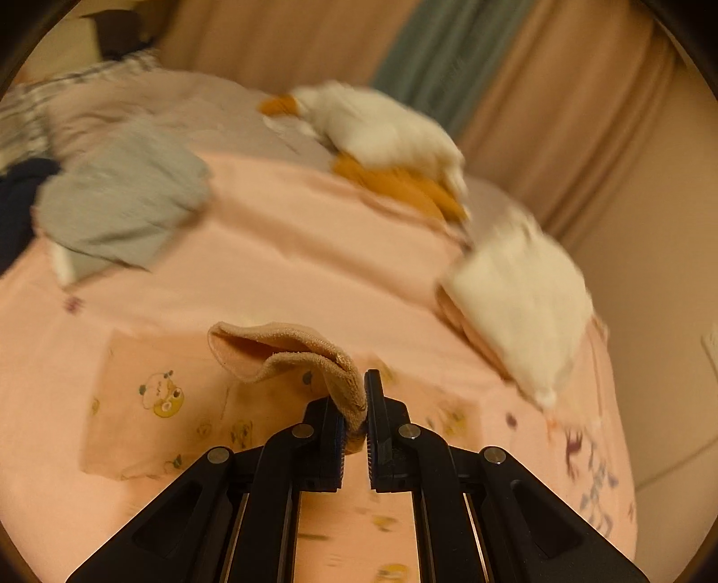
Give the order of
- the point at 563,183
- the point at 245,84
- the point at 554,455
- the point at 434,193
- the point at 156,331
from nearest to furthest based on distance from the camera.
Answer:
the point at 156,331 < the point at 554,455 < the point at 434,193 < the point at 245,84 < the point at 563,183

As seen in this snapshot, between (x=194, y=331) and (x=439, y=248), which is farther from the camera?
(x=439, y=248)

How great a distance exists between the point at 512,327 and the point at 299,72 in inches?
40.05

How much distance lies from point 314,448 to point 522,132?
48.11 inches

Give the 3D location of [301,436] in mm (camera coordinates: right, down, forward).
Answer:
(-17, 39, 76)

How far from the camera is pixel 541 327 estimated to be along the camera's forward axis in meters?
0.36

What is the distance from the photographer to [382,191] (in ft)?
1.46

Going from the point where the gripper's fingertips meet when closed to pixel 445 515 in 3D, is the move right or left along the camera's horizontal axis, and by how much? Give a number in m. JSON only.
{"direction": "right", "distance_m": 0.020}

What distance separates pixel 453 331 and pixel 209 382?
34.8 centimetres

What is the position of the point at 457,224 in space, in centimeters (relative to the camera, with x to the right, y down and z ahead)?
(19.2, -16.0, 50.3)

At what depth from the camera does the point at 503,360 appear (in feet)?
1.28

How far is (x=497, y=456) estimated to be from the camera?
6.3 centimetres

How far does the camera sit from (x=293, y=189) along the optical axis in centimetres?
37.5

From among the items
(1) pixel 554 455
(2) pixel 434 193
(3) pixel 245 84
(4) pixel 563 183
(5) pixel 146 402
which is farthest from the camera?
(4) pixel 563 183

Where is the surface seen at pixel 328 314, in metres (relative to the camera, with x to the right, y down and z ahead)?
(-0.039, 0.010, 0.360)

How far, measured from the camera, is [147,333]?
0.25 metres

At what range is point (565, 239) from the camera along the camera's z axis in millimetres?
1085

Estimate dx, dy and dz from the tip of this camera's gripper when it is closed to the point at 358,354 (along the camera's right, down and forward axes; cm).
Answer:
(0.0, 2.3, 20.3)

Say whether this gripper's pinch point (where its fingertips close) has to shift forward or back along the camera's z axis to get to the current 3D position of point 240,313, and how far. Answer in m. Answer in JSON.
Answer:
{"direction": "forward", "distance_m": 0.184}

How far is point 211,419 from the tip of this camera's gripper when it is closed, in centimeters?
16.9

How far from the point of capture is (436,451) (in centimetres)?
6.9

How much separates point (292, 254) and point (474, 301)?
10.55 inches

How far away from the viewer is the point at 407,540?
19.6 cm

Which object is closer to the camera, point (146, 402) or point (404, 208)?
point (146, 402)

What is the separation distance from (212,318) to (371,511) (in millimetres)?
271

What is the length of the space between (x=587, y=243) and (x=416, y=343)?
50.99 inches

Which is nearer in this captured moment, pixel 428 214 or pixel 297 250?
pixel 297 250
